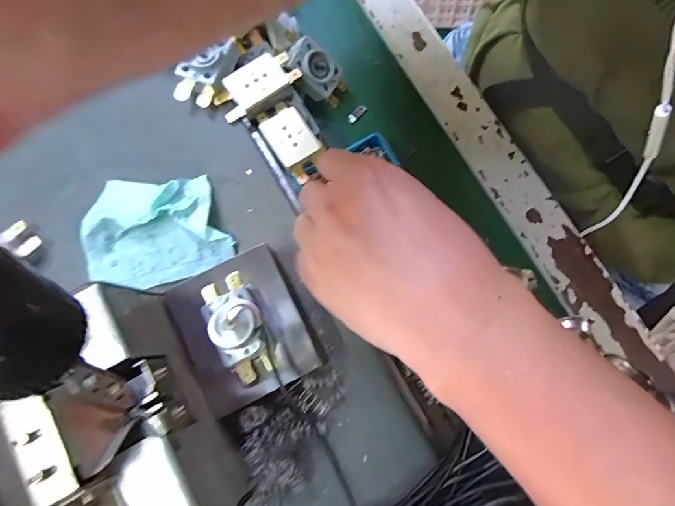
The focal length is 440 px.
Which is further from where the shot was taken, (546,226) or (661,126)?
(546,226)

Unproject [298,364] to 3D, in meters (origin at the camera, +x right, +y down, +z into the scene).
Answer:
(-0.022, 0.064, 0.255)

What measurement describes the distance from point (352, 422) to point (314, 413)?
0.079 feet

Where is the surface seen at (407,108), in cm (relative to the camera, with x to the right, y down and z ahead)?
(5.7, -11.8, 35.5)

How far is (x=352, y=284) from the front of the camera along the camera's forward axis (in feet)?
0.64

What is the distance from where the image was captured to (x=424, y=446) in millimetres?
257

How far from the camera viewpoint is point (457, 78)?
0.34 m

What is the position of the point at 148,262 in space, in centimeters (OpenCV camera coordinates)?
(-12.0, 0.6, 29.4)

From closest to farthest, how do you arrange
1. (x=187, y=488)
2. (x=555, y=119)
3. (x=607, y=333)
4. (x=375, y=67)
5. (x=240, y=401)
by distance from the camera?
(x=187, y=488) < (x=240, y=401) < (x=607, y=333) < (x=555, y=119) < (x=375, y=67)

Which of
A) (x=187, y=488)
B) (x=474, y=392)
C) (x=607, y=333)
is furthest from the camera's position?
(x=607, y=333)

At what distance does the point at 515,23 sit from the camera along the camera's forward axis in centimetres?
35.3

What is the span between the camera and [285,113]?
0.30m

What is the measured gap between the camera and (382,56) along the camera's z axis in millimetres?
354

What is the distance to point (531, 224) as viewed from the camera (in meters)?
0.31

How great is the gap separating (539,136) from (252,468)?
0.990 feet

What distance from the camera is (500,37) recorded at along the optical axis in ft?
1.18

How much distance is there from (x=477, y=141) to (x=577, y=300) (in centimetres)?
13.7

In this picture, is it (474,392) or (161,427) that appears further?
(161,427)

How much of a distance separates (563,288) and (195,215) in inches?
10.00

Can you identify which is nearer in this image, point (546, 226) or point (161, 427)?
point (161, 427)

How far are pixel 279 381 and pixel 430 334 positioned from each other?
0.12 metres

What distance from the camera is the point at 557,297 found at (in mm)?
299

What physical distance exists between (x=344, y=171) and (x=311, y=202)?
0.089ft
